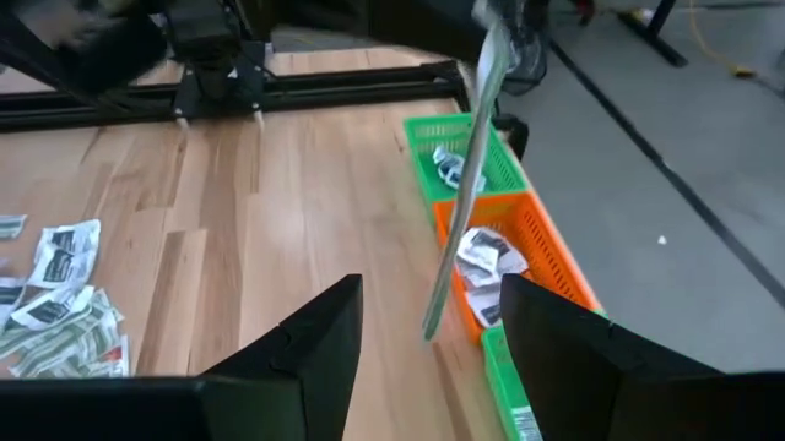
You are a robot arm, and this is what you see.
Which direction and how far sideways to align the fingertips with the orange basket located at column 510, row 213? Roughly is fine.
Answer: right 114 millimeters
Is the green basket located at column 443, row 130 positioned less than 1000 millimeters from the arm's fingertips?
Answer: yep
What is the depth value of the orange basket located at column 510, row 213? Roughly is fine.
Answer: roughly 450 millimeters
